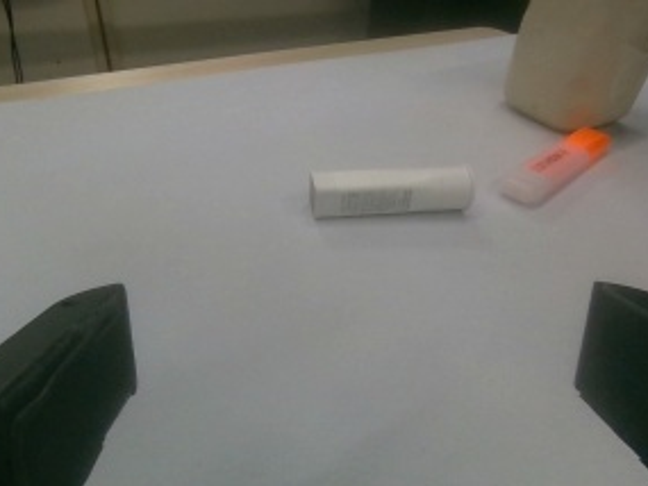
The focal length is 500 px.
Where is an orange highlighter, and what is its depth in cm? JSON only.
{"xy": [562, 162], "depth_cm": 31.1}
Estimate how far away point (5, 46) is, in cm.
120.1
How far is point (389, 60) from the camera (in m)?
0.483
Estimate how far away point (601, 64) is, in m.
0.342
